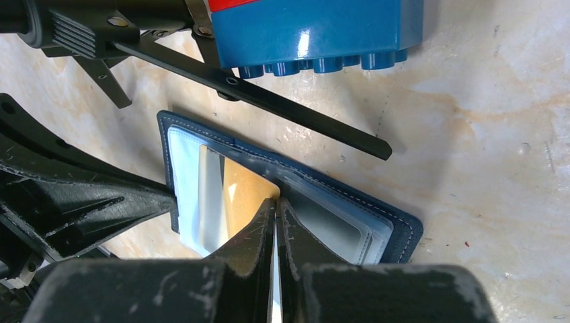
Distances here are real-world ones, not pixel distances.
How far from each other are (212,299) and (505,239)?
0.116 metres

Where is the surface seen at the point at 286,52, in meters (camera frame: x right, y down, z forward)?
(0.000, -0.035, 0.090)

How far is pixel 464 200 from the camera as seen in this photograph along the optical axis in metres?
0.108

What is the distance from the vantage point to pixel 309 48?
86mm

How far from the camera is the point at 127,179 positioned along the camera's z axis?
19.3cm

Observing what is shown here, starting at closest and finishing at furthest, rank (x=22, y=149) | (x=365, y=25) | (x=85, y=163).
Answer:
1. (x=365, y=25)
2. (x=22, y=149)
3. (x=85, y=163)

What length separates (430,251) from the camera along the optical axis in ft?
0.404

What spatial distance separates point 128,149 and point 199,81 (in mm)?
173

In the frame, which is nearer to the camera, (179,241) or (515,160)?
(515,160)

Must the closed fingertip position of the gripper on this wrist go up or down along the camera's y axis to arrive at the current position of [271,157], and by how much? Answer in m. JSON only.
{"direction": "up", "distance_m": 0.023}

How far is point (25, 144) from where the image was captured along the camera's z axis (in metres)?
0.169

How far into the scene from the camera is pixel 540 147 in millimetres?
89

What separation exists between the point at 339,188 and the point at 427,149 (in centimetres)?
4.1

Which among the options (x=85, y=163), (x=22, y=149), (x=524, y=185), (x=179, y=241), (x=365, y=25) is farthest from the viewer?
(x=179, y=241)

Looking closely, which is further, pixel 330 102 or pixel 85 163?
pixel 85 163

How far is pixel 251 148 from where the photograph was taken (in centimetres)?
15.5

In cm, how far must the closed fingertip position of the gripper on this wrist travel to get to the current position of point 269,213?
3.2

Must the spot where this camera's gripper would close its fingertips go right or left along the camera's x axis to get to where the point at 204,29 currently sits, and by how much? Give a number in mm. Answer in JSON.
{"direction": "left", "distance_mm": 31}

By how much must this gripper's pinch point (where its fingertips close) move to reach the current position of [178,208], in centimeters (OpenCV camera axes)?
(-7.2, 1.1, 5.7)

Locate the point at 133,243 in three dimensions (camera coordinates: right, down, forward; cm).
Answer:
(-16.6, 8.8, 31.5)

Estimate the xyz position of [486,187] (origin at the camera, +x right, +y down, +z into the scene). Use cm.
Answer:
(7.2, 0.8, 10.2)

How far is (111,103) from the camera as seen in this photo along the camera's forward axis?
225mm

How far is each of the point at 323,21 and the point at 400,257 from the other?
9.9 centimetres

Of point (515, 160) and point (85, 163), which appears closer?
point (515, 160)

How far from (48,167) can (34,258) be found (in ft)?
0.209

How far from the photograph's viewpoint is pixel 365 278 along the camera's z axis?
3.2 centimetres

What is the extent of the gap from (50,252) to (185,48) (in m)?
0.156
